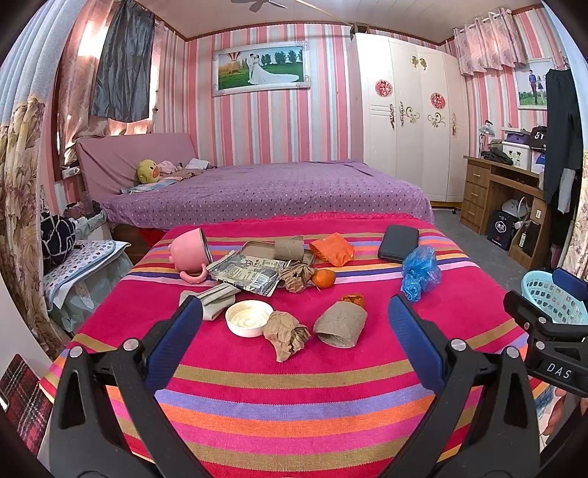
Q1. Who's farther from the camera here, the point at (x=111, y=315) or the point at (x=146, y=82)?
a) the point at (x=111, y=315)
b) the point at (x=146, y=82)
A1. b

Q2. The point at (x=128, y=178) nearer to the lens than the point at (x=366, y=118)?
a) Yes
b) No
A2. a

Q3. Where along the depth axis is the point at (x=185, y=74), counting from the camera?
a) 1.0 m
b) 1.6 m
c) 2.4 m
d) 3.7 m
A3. c

